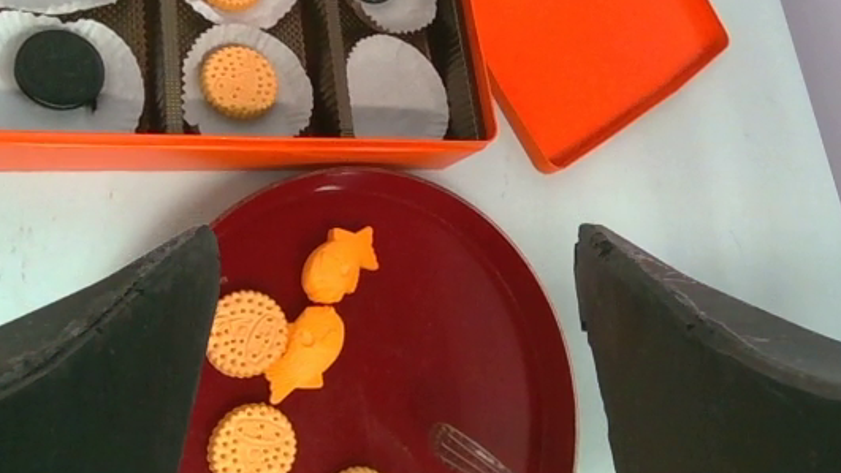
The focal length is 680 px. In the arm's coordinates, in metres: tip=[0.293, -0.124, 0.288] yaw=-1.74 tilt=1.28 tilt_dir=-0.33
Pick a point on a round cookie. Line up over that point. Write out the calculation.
Round cookie: pixel (238, 79)
Going straight down, the gripper lands at: (160, 343)
Error right in the image ~ 0.024 m
Error up in the image ~ 0.160 m
Image right, in the arm's axes = (cos(yaw), sin(yaw)) = (cos(-1.74), sin(-1.74)) = (-0.168, -0.986)
Image up, in the arm's axes = (-sin(yaw), cos(yaw)) = (0.986, -0.168)
Move = error right * image right + error up * image up = 0.024 * (-0.168, -0.986) + 0.160 * (0.986, -0.168) = (0.154, -0.051) m
Goal = tip + move = (0.293, -0.124) + (0.154, -0.051) = (0.447, -0.175) m
Distance to move = sqrt(0.154**2 + (-0.051)**2) = 0.162 m
Lined up to begin with (within 0.02 m)? 0.162 >= 0.02, so no
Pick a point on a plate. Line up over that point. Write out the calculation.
Plate: pixel (452, 356)
Going straight down, the gripper lands at: (160, 343)
Error right in the image ~ 0.190 m
Error up in the image ~ -0.001 m
Image right, in the arm's axes = (cos(yaw), sin(yaw)) = (cos(-1.74), sin(-1.74)) = (-0.168, -0.986)
Image up, in the arm's axes = (-sin(yaw), cos(yaw)) = (0.986, -0.168)
Move = error right * image right + error up * image up = 0.190 * (-0.168, -0.986) + (-0.001) * (0.986, -0.168) = (-0.033, -0.187) m
Goal = tip + move = (0.293, -0.124) + (-0.033, -0.187) = (0.260, -0.311) m
Distance to move = sqrt((-0.033)**2 + (-0.187)**2) = 0.190 m
Lined up to begin with (within 0.02 m)? 0.190 >= 0.02, so no
